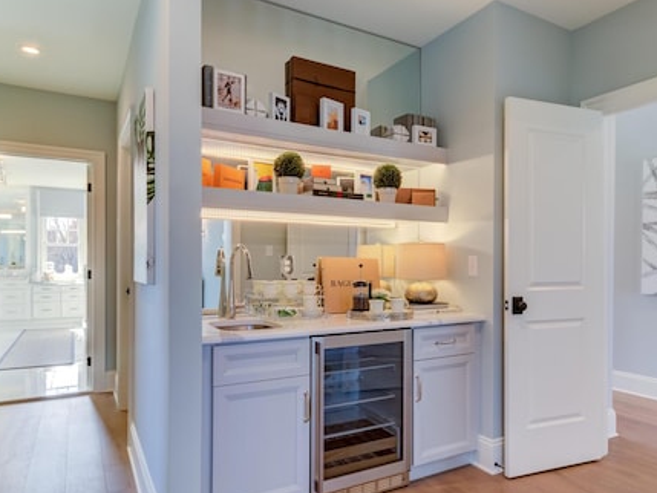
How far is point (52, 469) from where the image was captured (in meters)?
2.81

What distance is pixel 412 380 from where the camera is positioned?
2.43 meters

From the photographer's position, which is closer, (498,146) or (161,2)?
(161,2)

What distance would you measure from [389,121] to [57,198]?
790 cm

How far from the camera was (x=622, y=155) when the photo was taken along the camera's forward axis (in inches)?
167

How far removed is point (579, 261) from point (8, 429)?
408 cm

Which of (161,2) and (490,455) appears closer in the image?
(161,2)

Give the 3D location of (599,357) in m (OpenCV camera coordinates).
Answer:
(1.68, 0.69, 2.73)

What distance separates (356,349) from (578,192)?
1.65 metres

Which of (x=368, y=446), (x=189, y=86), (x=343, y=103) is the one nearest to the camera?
(x=189, y=86)

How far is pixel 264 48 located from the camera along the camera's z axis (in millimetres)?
2854

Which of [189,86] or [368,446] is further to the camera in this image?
[368,446]

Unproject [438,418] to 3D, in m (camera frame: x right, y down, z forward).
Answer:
(0.63, 0.97, 2.53)

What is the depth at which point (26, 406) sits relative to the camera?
4063mm

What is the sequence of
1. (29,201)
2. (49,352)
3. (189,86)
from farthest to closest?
(29,201) → (49,352) → (189,86)

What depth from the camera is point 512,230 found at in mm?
2576

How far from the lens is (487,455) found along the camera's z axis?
8.48 ft

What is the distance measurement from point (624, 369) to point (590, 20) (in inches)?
120

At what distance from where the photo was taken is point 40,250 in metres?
8.89

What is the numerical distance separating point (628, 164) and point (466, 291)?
8.48ft

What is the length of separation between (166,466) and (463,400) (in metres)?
1.62

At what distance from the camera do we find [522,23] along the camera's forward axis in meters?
2.85

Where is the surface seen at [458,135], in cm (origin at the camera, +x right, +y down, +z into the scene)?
(83, -69, 296)
